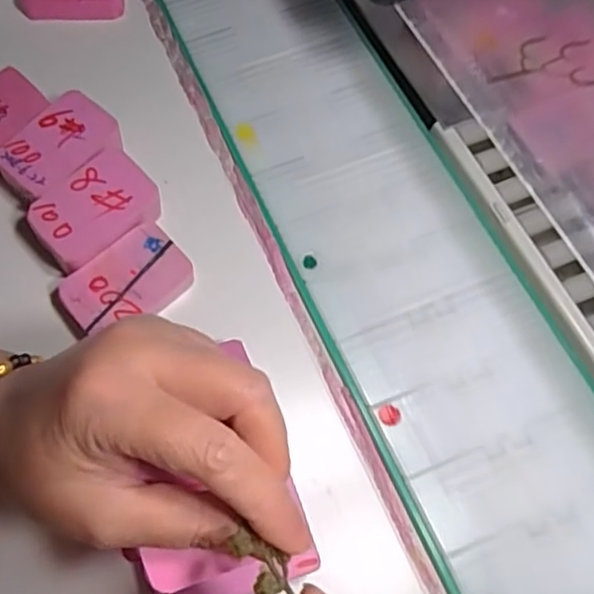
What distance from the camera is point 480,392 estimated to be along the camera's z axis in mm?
362

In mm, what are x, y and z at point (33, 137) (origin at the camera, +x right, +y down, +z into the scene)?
(-159, -97, 353)

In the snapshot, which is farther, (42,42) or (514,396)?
(42,42)

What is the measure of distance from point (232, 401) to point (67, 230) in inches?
7.13

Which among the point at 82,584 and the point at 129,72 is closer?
the point at 82,584

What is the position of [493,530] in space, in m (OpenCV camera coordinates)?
(0.091, 0.112, 0.338)

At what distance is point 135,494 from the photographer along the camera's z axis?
209 millimetres

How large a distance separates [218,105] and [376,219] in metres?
0.126

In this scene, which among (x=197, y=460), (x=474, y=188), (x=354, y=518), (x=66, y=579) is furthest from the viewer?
(x=474, y=188)

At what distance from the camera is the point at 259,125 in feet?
1.316

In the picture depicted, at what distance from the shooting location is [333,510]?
1.113 feet

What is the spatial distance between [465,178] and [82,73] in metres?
0.286

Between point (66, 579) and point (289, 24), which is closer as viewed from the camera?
point (66, 579)

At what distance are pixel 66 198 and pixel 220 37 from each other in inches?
6.56

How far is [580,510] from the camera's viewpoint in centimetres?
34.8

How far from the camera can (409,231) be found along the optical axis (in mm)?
390

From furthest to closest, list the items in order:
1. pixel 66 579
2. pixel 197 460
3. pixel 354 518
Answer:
pixel 354 518, pixel 66 579, pixel 197 460

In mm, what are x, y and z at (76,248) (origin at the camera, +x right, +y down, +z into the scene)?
(-125, -28, 337)

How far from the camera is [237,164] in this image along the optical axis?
39.5 centimetres

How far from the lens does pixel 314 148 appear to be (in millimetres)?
402

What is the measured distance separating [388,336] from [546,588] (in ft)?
0.445

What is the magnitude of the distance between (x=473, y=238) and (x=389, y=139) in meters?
0.081

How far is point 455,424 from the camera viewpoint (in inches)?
13.90
